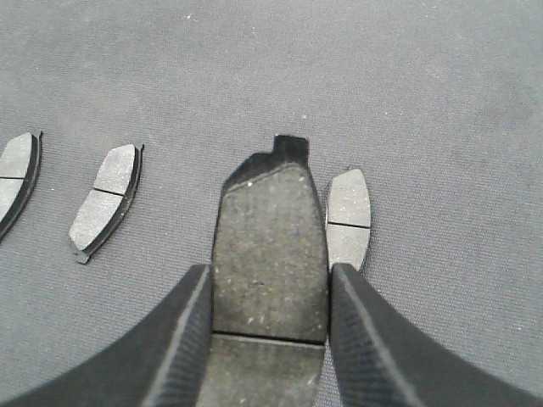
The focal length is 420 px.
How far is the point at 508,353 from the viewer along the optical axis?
28.4 cm

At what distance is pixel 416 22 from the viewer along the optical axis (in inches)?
16.13

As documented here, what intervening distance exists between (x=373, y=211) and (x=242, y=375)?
246 mm

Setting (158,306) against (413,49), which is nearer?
(158,306)

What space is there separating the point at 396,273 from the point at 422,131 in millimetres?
125

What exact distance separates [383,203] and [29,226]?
1.003ft

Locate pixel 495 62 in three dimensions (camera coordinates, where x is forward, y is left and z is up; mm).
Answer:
(379, -195, 113)

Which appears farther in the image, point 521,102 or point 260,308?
point 521,102

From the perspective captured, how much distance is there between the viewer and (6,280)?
357 mm

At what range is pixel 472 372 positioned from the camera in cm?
6.9

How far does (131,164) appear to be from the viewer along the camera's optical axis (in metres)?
0.371

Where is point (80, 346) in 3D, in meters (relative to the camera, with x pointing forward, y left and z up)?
(0.326, 0.150, -0.121)

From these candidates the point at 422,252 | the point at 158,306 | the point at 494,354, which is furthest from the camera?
the point at 422,252

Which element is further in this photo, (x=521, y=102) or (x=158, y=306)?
(x=521, y=102)

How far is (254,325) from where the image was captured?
10.9 centimetres

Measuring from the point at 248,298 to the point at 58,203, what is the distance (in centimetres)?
32.9

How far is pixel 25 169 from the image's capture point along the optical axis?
0.385 m

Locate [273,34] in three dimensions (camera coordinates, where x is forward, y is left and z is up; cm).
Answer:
(42.7, 0.2, 15.6)

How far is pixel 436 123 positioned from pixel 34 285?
14.26 inches

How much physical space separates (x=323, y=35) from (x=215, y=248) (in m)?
0.355

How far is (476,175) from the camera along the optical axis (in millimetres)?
337

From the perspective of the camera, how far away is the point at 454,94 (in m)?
0.371

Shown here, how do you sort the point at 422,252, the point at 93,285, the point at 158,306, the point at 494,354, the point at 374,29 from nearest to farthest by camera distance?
the point at 158,306 < the point at 494,354 < the point at 422,252 < the point at 93,285 < the point at 374,29
